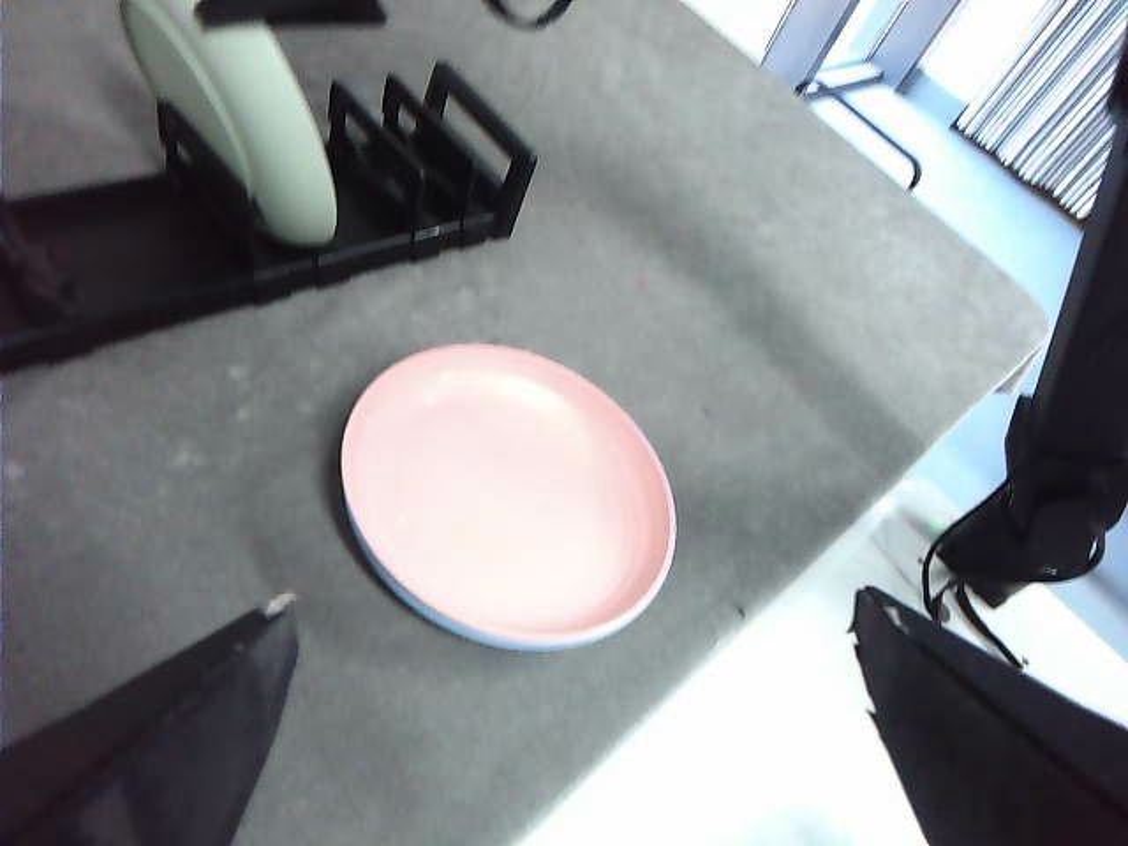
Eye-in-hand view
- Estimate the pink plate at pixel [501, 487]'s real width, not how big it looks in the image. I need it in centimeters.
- 19.9 centimeters.
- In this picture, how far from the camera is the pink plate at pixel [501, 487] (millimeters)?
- 487 millimeters.
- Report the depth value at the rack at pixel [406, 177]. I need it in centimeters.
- 55.8 centimeters.
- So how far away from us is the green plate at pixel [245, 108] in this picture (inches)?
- 15.1 inches.
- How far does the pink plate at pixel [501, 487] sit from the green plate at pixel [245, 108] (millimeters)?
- 243 millimeters.
